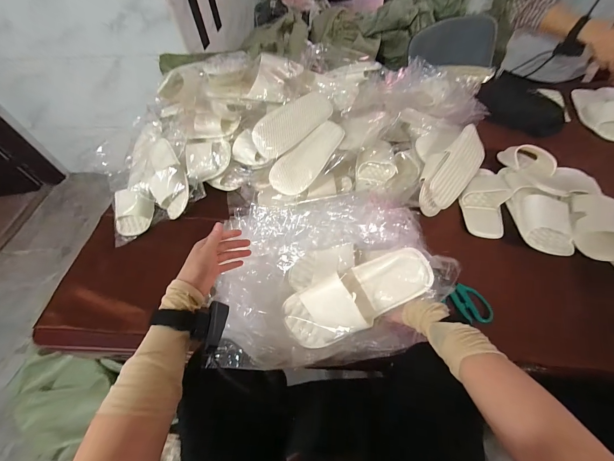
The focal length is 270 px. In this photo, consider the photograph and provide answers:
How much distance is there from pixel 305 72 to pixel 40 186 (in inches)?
89.20

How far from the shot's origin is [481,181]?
2.334 feet

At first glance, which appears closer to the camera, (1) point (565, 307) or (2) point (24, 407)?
(1) point (565, 307)

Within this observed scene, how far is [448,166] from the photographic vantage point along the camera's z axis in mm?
642

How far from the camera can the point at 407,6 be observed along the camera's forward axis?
1831 mm

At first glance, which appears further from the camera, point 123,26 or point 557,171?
point 123,26

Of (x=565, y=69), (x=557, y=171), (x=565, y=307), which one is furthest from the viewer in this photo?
(x=565, y=69)

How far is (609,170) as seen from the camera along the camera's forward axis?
2.541 ft

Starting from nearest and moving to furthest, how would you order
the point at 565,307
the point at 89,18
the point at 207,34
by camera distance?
the point at 565,307 → the point at 89,18 → the point at 207,34

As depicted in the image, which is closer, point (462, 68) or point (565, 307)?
point (565, 307)

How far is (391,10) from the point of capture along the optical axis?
1832 mm

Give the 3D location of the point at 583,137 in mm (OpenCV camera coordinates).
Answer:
(826, -278, 797)

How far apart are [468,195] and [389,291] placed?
0.408 meters

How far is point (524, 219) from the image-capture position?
1.952ft

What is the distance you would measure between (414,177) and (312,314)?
492mm

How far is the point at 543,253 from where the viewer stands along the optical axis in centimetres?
55.3

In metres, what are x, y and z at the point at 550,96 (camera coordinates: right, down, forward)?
(0.797, -0.438, 0.872)

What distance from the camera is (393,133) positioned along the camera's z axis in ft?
2.621

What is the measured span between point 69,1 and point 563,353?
212.5 cm

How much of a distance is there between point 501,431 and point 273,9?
2.804m

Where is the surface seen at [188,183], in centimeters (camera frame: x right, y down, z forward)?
(-31.7, -12.5, 71.2)

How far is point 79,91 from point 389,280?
1868 mm

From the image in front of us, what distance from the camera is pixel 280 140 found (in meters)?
0.639
